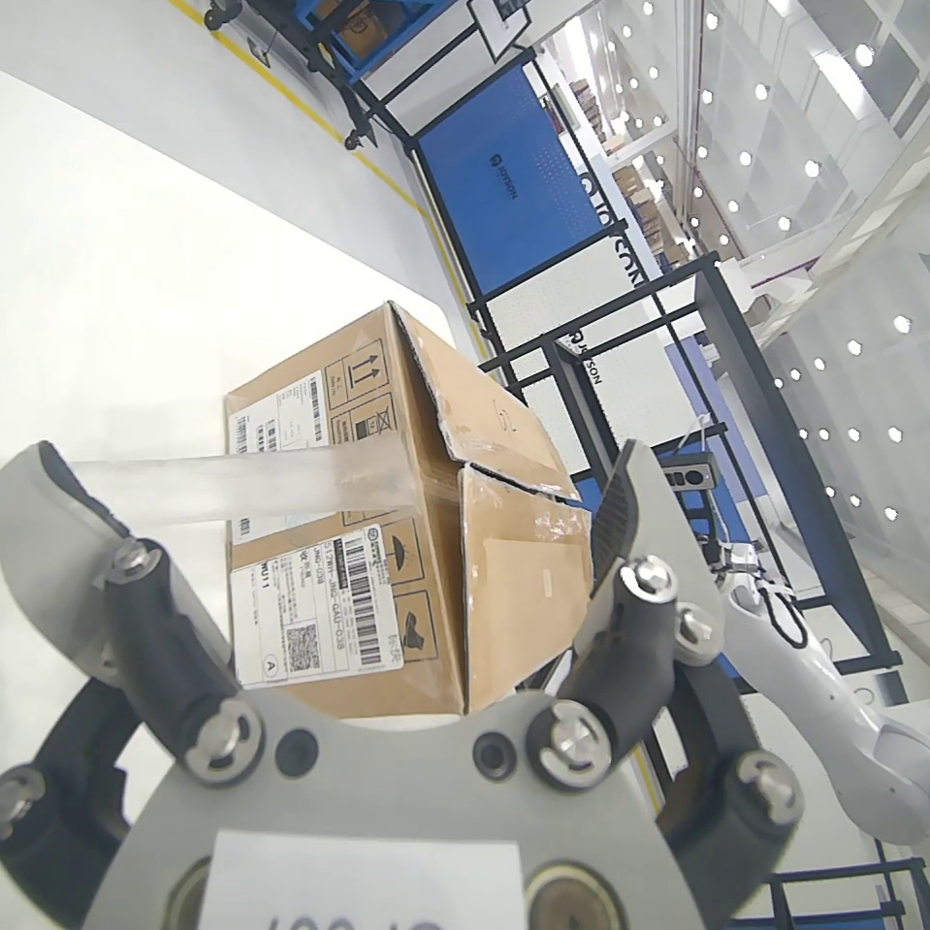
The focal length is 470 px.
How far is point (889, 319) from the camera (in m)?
4.304
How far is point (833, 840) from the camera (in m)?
2.381
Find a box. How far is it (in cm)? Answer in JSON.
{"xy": [436, 604], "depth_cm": 21.7}
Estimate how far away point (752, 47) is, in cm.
377.1
